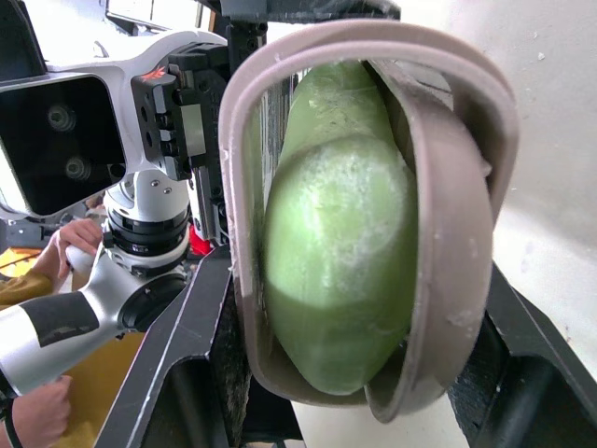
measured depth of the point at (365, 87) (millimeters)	78
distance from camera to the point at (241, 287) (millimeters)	65
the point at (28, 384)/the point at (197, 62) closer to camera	point at (197, 62)
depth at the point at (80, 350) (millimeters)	297
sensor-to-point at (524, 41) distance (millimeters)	127
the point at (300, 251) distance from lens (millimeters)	57
